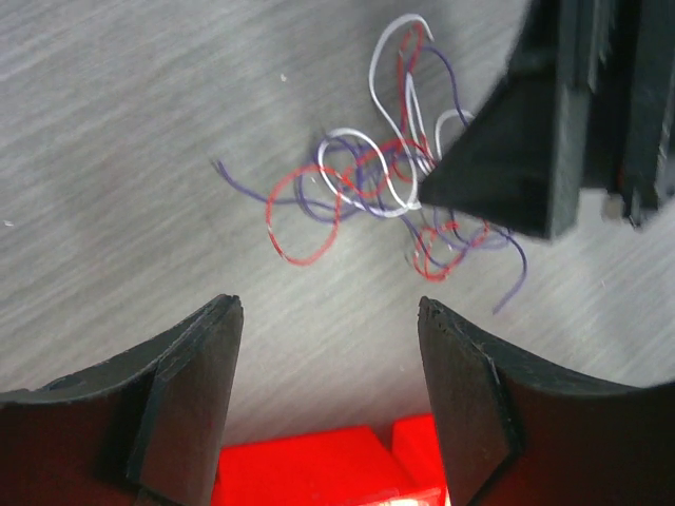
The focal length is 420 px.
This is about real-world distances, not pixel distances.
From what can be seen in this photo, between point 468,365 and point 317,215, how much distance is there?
16.7 centimetres

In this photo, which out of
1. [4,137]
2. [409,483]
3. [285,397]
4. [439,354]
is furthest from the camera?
[285,397]

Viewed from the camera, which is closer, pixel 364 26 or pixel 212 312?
pixel 212 312

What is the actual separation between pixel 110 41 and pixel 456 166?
0.570ft

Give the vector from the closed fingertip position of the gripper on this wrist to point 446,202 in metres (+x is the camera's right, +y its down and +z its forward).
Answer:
(0.055, -0.043, 0.049)

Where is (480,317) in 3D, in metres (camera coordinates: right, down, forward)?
(0.105, 0.046, 0.306)

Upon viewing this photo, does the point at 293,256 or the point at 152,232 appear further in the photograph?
the point at 293,256

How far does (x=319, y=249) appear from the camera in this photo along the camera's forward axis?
0.253 meters

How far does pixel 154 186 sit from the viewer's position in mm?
215

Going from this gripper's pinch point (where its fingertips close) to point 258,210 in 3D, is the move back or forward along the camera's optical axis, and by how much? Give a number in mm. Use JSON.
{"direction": "forward", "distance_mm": 86}

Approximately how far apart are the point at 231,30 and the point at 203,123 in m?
0.050

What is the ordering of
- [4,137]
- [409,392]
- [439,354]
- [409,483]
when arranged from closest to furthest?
1. [439,354]
2. [4,137]
3. [409,483]
4. [409,392]

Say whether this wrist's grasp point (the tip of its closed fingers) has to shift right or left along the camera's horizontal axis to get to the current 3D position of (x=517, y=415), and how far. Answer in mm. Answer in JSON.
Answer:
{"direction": "right", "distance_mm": 34}

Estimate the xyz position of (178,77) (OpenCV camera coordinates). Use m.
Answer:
(-0.081, -0.090, 0.209)

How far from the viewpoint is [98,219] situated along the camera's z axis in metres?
0.209

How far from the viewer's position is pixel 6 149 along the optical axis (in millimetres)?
190

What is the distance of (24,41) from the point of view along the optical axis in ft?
0.607

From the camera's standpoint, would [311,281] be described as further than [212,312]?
Yes

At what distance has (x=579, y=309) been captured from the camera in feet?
1.118

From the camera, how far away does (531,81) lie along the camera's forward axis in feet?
0.482

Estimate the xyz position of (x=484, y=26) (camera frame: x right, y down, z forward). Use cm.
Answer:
(9.3, -14.6, 26.1)

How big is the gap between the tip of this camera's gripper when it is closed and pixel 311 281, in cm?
10.7

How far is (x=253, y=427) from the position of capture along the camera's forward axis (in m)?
0.261

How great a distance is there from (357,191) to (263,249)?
67 millimetres

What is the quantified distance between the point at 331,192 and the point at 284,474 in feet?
0.540

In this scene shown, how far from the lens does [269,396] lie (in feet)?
0.854

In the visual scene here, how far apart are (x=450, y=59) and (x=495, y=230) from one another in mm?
119
